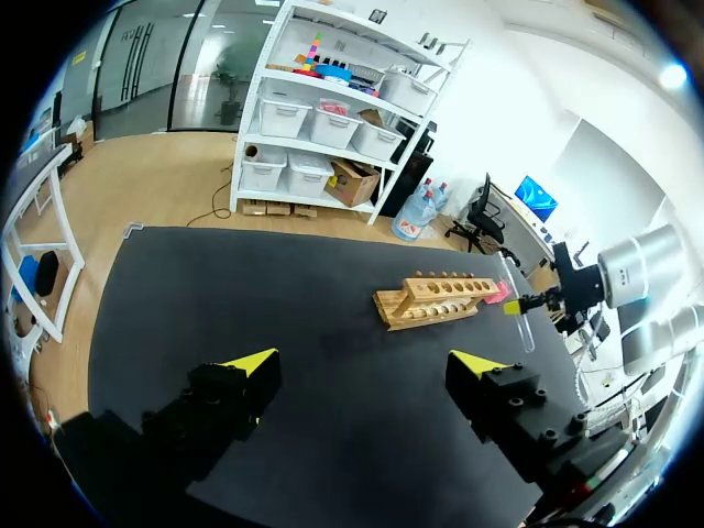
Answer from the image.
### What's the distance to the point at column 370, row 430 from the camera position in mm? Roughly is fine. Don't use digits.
two hundred thirty-one millimetres

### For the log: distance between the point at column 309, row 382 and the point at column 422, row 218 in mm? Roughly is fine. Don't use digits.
one thousand seven hundred sixty-five millimetres

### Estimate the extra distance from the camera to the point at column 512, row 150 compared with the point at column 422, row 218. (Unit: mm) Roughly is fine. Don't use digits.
three hundred twenty-one millimetres

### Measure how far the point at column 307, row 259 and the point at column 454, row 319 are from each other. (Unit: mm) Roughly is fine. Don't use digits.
three hundred four millimetres

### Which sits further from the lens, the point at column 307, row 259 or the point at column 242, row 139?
the point at column 242, row 139

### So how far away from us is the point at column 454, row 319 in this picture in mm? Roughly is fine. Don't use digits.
four hundred thirty millimetres

